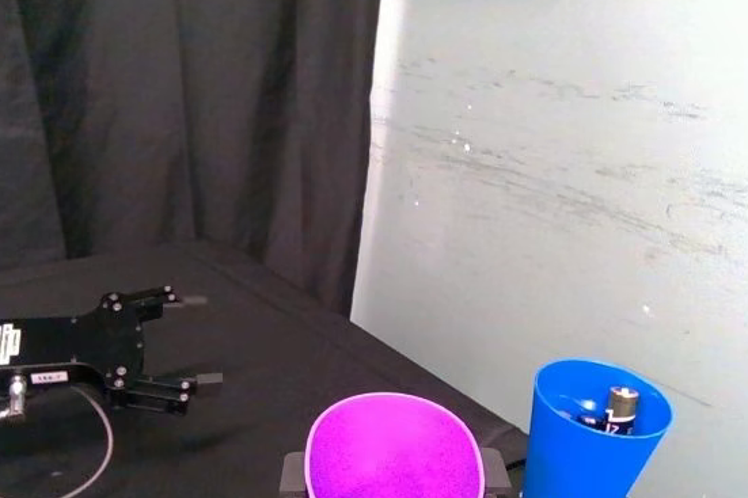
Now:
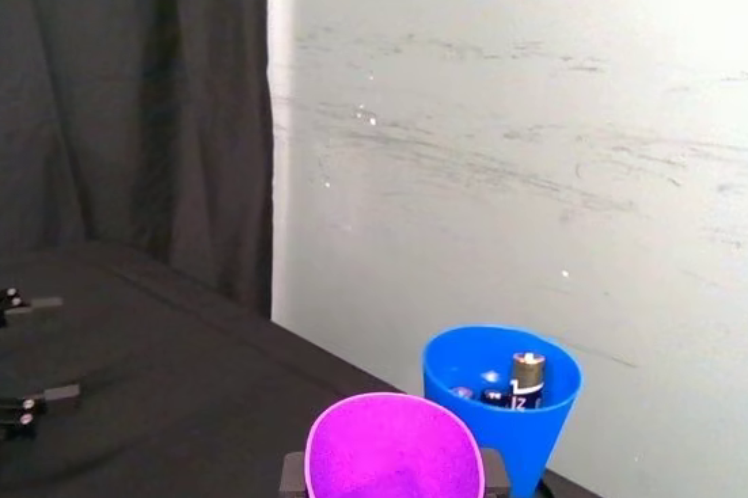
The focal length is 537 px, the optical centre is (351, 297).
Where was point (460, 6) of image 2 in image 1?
[565, 47]
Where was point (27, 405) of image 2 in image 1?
[184, 386]
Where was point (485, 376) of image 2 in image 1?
[583, 403]
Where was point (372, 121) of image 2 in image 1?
[466, 147]
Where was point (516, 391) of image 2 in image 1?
[611, 419]
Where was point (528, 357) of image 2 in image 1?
[624, 391]
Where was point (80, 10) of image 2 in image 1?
[215, 36]
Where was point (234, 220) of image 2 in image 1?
[325, 229]
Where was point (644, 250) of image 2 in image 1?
[730, 294]
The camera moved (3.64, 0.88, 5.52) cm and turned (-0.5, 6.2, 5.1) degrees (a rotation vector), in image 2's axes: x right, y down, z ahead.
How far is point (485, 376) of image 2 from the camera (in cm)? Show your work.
Match in image 1: (583, 403)
Lens distortion: small
Corrected for the turn = (583, 403) rotated by (0.5, -6.2, -5.1) degrees = (524, 376)
Parallax in x = 524 − 485 = 39 px
Pixels from centre = 524 − 351 = 173 px
Depth = (focal length × move right − pixels from centre × move ahead) / parallax = (537 × 3.64 − 173 × 5.52) / 39 = (1954.68 − 954.96) / 39 = 999.72 / 39 = 25.6 cm
